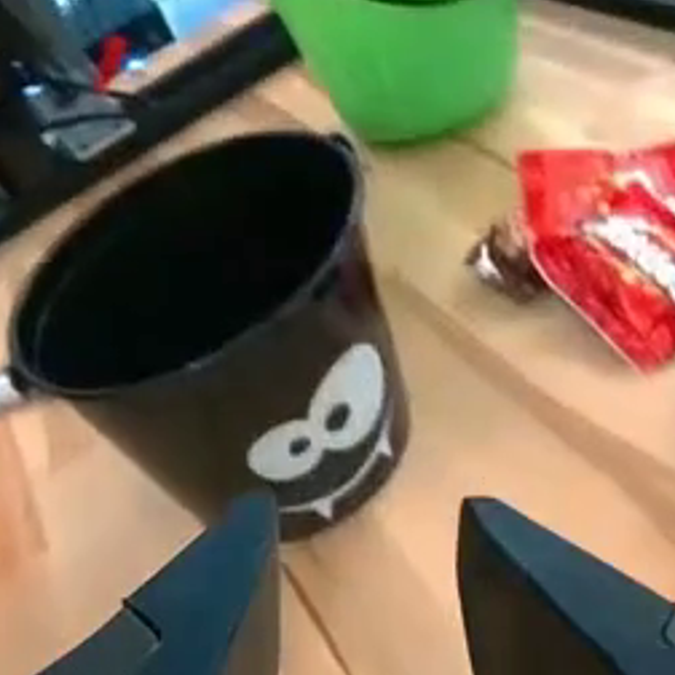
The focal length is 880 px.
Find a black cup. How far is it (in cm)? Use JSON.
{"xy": [196, 322], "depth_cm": 41.4}
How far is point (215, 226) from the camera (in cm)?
39.5
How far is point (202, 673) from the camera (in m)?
0.063
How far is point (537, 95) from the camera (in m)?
0.506
